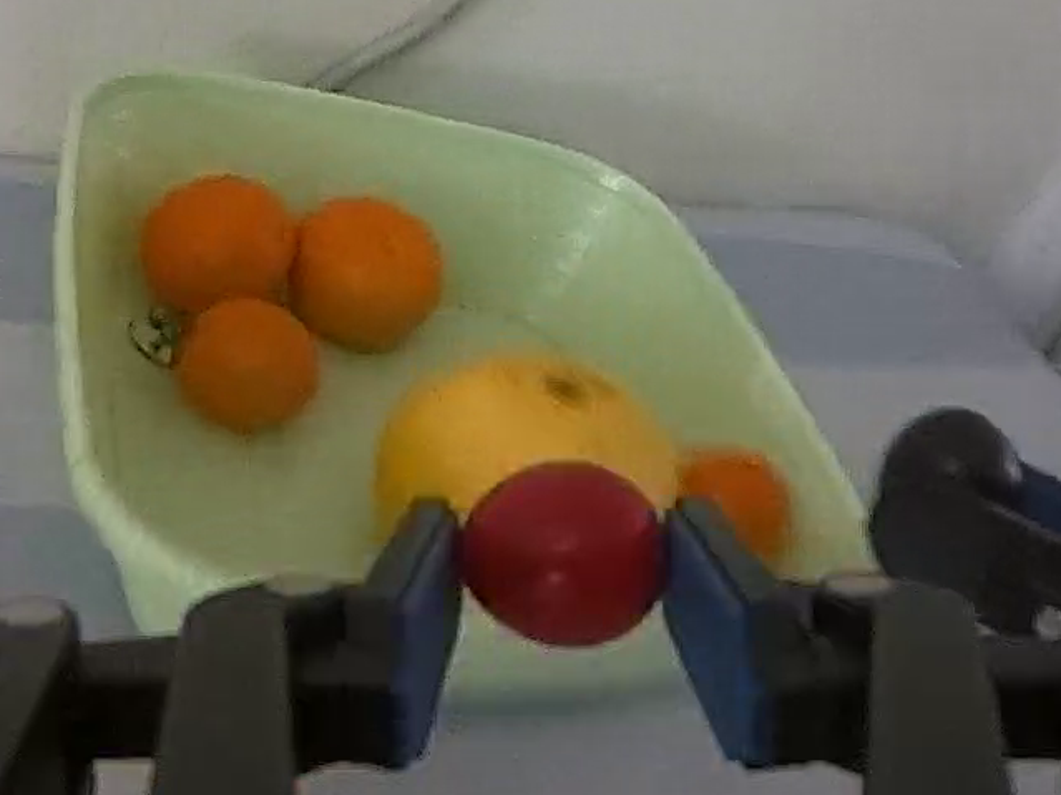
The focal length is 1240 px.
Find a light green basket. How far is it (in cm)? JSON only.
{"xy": [572, 258], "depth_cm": 35.9}
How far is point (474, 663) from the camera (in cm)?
22.7
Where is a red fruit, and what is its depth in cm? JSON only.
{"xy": [563, 556], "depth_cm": 13.7}
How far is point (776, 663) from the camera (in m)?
0.10
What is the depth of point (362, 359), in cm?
31.8
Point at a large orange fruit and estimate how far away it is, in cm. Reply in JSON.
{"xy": [221, 234], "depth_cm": 29.0}
